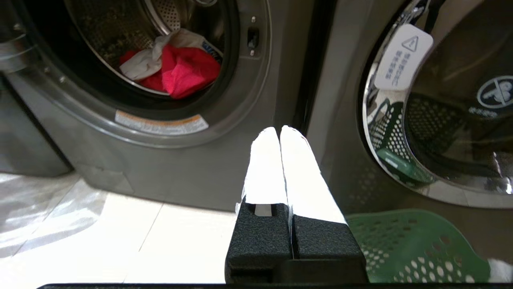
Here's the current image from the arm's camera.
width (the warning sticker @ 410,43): 2.1 inches.
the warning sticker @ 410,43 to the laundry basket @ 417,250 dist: 18.9 inches.
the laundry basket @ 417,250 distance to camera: 23.5 inches.
